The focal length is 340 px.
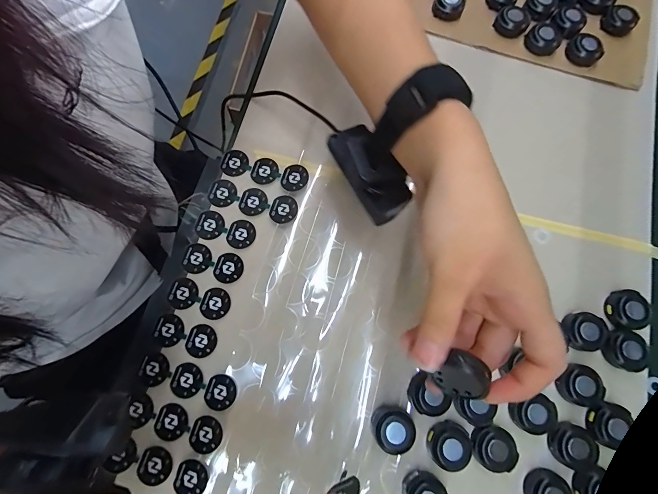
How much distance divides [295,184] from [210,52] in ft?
4.041

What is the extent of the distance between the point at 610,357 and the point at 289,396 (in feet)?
0.807

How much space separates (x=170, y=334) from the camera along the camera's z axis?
0.256 metres

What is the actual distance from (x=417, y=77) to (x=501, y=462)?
257mm

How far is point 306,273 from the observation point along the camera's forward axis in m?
0.271

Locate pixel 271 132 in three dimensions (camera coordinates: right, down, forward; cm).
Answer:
(-5.2, -10.4, 30.5)

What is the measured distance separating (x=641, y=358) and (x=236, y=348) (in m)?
0.304

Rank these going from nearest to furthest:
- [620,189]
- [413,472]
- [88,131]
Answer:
[88,131] → [413,472] → [620,189]

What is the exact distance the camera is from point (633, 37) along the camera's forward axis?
332mm

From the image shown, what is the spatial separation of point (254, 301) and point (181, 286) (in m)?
0.059

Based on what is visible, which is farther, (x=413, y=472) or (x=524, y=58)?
(x=524, y=58)

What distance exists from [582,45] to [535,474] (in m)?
0.374

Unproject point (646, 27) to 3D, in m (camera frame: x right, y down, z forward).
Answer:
(0.309, -0.214, 0.328)

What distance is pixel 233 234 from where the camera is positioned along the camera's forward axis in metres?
0.275

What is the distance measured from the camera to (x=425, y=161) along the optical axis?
0.577 ft

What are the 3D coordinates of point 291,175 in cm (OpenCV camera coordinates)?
(-3.2, -6.0, 28.4)

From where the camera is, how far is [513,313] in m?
0.160

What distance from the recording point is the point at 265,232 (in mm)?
274

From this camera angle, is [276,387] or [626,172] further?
[626,172]

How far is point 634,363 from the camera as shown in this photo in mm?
254

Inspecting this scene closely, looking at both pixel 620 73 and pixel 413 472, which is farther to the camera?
pixel 620 73

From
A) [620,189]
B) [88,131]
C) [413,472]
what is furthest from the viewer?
[620,189]

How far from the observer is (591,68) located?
32.4 cm
